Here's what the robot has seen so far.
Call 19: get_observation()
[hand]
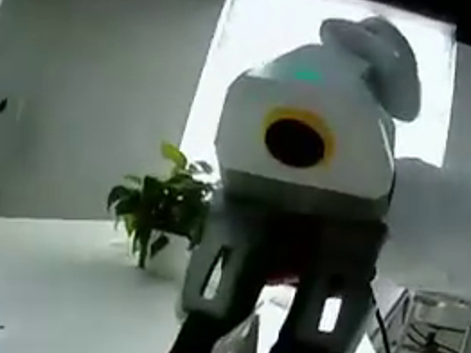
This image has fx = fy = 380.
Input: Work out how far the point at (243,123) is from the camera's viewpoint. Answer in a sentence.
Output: Looking through the camera, the point at (243,123) is about 5.6 inches away.
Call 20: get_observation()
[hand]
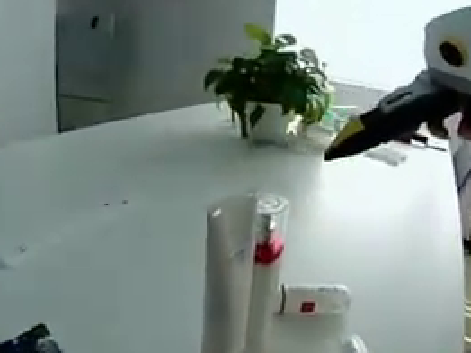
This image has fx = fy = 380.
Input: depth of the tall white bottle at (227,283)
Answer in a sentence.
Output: The tall white bottle at (227,283) sits 10.5 inches from the camera.
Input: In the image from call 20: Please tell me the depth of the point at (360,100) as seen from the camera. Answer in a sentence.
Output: The point at (360,100) appears at a camera distance of 95.3 inches.
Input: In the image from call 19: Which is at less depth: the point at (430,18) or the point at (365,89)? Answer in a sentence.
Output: Out of the point at (430,18) and the point at (365,89), closest to the camera is the point at (365,89).
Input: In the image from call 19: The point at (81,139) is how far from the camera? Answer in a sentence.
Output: Relative to the camera, the point at (81,139) sits at a depth of 109.0 inches.
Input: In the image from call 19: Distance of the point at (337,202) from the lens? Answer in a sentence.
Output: The z-distance from the camera to the point at (337,202) is 6.1 inches.
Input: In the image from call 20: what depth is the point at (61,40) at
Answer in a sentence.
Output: The point at (61,40) is at a depth of 137.2 inches.
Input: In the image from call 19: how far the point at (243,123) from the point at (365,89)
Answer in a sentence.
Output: Between the point at (243,123) and the point at (365,89), the distance is 1.9 inches.
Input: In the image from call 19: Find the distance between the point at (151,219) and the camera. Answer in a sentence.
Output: From where the picture was taken, the point at (151,219) is about 38.1 inches away.
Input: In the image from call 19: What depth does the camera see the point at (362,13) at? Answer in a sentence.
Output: The image puts the point at (362,13) at a depth of 101.8 inches.
